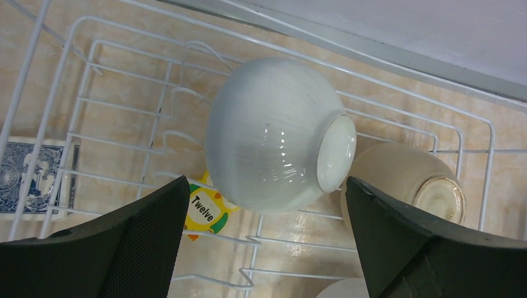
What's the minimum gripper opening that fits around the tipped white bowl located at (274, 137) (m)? 0.10 m
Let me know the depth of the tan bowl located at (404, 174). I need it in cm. 23 cm
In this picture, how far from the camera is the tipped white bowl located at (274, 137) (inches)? 6 in
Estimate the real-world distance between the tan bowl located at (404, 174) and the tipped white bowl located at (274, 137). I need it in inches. 5 in
